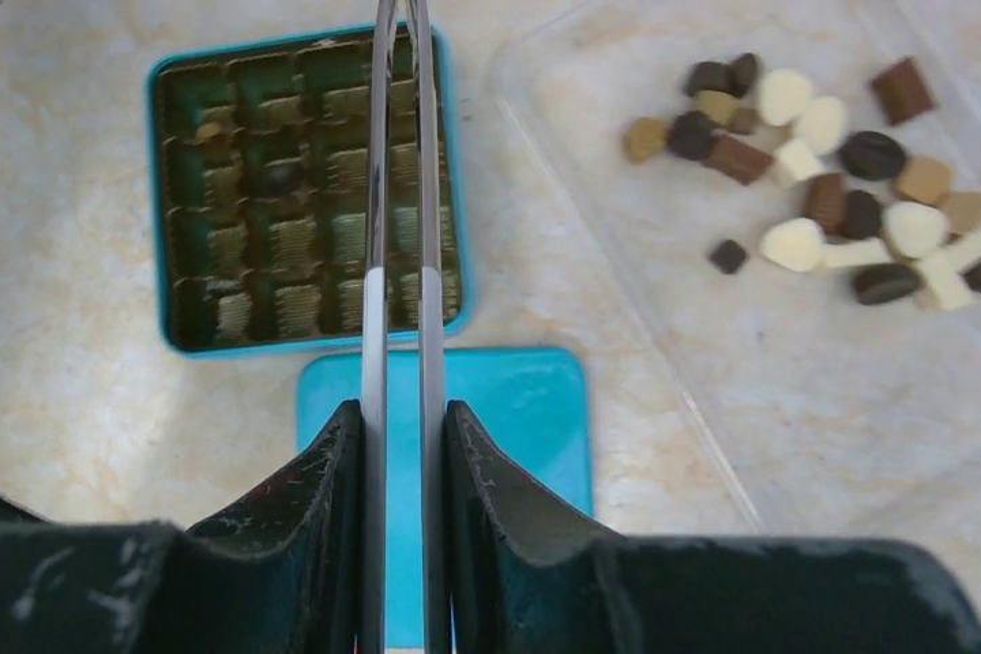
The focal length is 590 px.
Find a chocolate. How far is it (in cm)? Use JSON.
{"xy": [871, 156], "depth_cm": 34.7}
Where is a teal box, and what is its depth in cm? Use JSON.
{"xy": [256, 105], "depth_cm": 36.1}
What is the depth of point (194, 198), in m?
0.358
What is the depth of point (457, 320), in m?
0.349
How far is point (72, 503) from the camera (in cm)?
40.0
